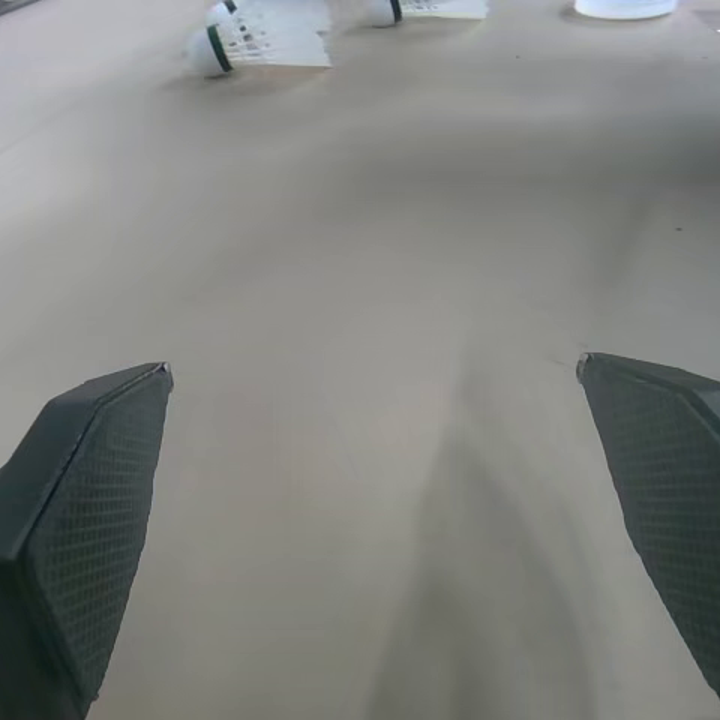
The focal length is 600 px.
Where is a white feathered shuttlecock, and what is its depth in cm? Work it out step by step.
Position in the image: (255, 36)
Edges: (188, 42), (315, 32)
Span in pixels = √((315 - 188)² + (42 - 32)²) = 127 px
Physical span ≈ 7.3 cm
Distance from the camera = focal length × physical span / span in pixels = 600 × 7.3 / 127 = 34.5 cm
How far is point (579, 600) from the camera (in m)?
0.10
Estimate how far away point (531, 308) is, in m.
0.17
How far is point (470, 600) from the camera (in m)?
0.10
